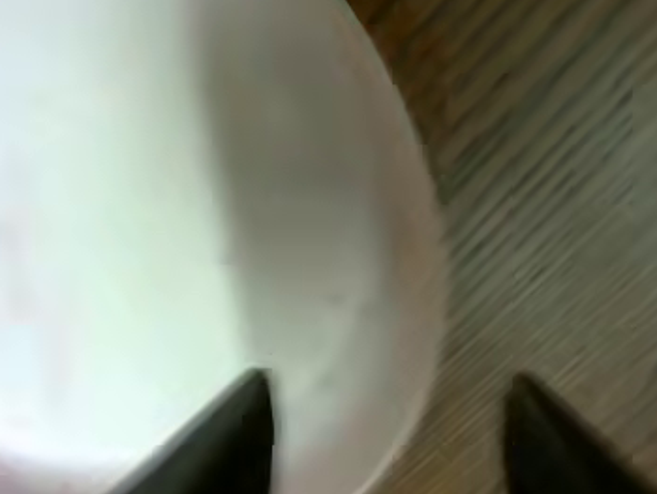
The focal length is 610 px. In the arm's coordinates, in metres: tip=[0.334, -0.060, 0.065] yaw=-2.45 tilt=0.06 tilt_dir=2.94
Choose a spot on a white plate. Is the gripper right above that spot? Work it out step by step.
White plate: pixel (115, 216)
Spot straight below the gripper: (378, 204)
Error right in the picture ≈ -0.065 m
Error up in the picture ≈ -0.003 m
Picture right, in the arm's axes = (cos(yaw), sin(yaw)) = (cos(-2.45), sin(-2.45)) = (-0.770, -0.638)
Picture up, in the arm's axes = (-sin(yaw), cos(yaw)) = (0.638, -0.770)
Move = error right × picture right + error up × picture up = -0.065 × (-0.770, -0.638) + (-0.003) × (0.638, -0.770) = (0.048, 0.044) m
New position = tip + move = (0.334, -0.060) + (0.048, 0.044) = (0.382, -0.016) m
Distance to move = √(0.048² + 0.044²) = 0.065 m
Lined up (within 0.02 m)? 0.065 ≥ 0.02, so no
